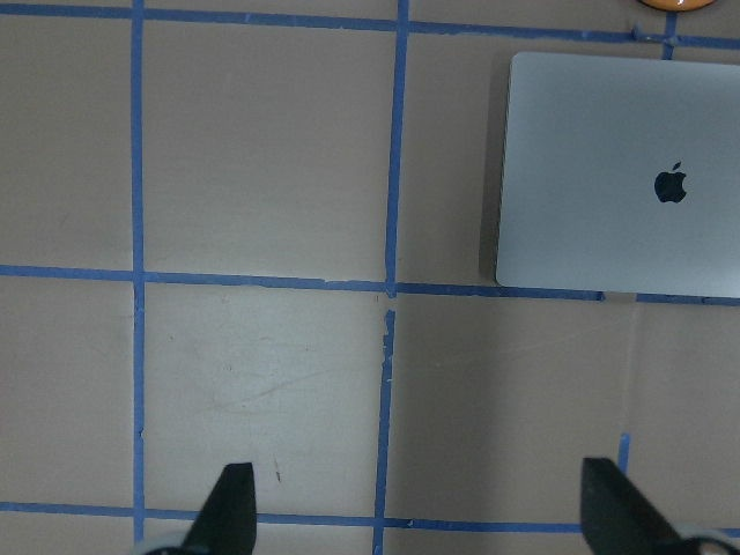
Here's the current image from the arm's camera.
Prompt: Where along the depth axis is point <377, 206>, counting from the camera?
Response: Roughly 51.2 cm

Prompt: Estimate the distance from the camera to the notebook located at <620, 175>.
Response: Roughly 49.9 cm

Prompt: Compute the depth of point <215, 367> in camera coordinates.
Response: Roughly 52.7 cm

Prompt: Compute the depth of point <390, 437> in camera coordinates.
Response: Roughly 53.7 cm

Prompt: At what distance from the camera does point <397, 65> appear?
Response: Roughly 49.7 cm

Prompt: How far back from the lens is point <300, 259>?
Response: Roughly 51.7 cm

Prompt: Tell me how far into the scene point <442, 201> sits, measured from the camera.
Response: Roughly 51.1 cm

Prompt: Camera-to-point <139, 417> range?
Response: Roughly 53.3 cm

